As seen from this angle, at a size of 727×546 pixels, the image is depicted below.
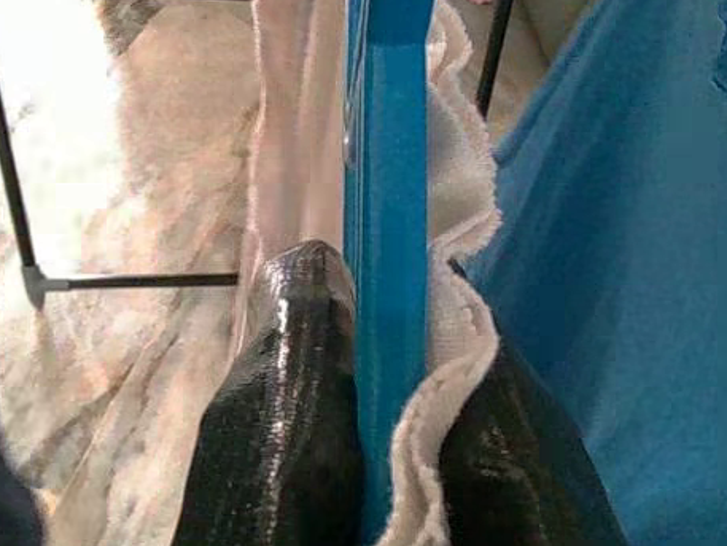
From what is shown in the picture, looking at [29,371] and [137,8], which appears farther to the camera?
[137,8]

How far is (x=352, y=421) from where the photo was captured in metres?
0.061

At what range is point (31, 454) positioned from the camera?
721 millimetres

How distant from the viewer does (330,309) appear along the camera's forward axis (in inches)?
2.72

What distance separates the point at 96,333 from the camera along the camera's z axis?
81.0cm

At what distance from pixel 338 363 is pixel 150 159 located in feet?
3.180

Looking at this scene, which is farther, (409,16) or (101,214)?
(101,214)

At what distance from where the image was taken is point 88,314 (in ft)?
2.692

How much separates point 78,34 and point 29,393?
0.656 m

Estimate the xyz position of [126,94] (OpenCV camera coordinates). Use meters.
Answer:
(-0.390, -0.292, 1.019)

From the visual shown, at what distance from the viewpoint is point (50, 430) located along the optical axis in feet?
2.423

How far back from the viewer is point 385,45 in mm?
68

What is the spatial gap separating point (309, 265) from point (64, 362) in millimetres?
806

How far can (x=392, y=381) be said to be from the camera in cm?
6.2

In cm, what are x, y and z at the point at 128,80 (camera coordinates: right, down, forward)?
(-39.4, -32.1, 103.6)

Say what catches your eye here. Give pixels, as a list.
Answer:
- cream towel [295, 69]
- blue hanger [390, 147]

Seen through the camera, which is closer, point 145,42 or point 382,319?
point 382,319

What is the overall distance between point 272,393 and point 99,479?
757 mm
